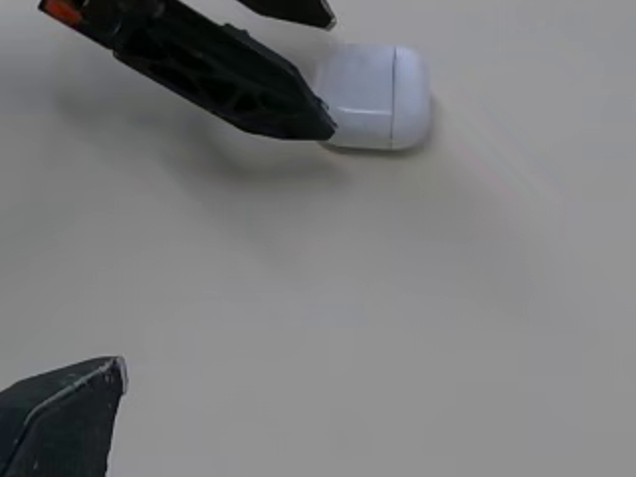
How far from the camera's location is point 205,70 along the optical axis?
26.1 cm

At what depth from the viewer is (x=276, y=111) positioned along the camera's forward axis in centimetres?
27.1

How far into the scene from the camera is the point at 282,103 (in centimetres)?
26.8

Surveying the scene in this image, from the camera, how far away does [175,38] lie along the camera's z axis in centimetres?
25.4

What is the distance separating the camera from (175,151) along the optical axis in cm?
30.6

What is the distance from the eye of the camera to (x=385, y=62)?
310 mm

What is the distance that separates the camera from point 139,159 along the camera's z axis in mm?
301

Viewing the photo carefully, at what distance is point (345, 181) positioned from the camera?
11.71 inches

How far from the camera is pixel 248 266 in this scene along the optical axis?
26.5 centimetres
